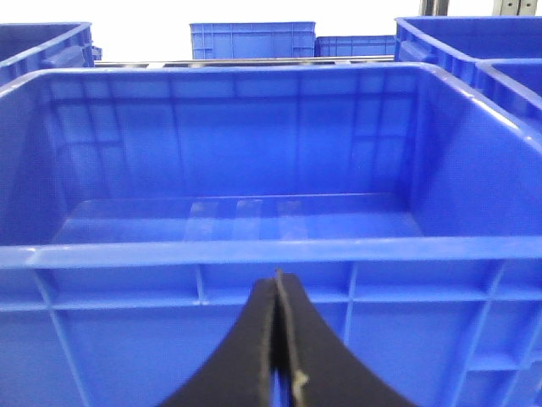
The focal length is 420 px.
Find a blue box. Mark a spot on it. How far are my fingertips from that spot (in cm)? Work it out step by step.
Where the fingertips would meet: at (279, 308), depth ≈ 11.7 cm
Blue box: at (223, 40), depth ≈ 130.9 cm
Forward = object depth - fingertip depth = 130.9 - 11.7 = 119.2 cm
Right of the fingertips ≈ -14.5 cm
Down from the fingertips ≈ -51.1 cm
Total distance = √(forward² + right² + down²) = √(119.2² + (-14.5)² + (-51.1)²) = 130.5 cm
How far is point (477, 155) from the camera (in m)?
0.340
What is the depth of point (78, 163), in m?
0.492
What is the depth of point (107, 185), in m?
0.509
